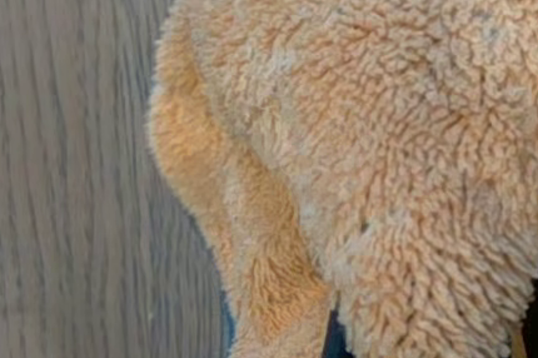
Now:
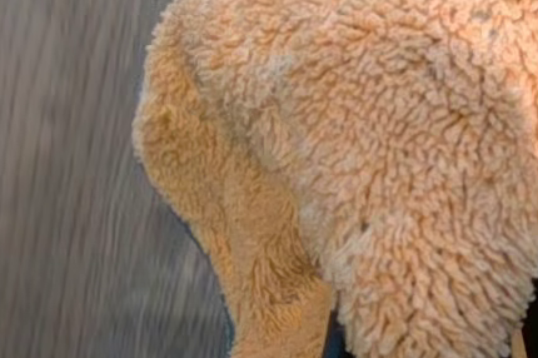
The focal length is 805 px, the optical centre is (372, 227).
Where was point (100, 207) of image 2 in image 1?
out of view
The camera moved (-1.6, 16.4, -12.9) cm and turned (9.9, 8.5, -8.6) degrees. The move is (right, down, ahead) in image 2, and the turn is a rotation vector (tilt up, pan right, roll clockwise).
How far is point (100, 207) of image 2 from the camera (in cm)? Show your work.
Same point in image 1: out of view, so can't triangulate
Estimated depth ~ 45.9 cm
